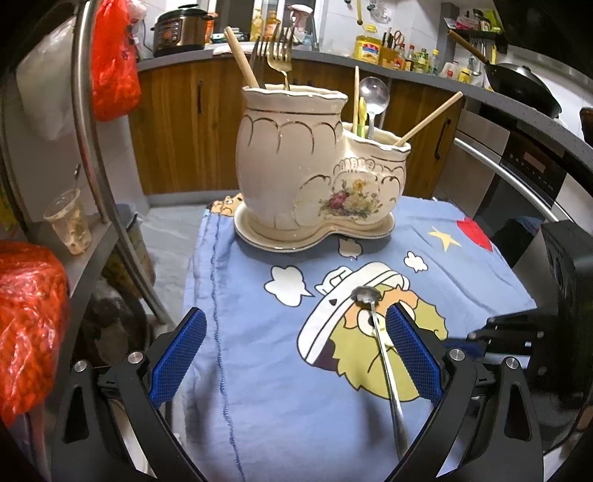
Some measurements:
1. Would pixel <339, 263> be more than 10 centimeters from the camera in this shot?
Yes
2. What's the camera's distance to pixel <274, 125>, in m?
Approximately 0.140 meters
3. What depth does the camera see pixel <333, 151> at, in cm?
Approximately 16.0 centimeters
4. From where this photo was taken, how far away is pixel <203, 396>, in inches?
Approximately 4.6 inches
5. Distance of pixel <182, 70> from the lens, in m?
Approximately 0.639 meters
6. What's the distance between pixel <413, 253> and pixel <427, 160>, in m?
Approximately 0.606 meters
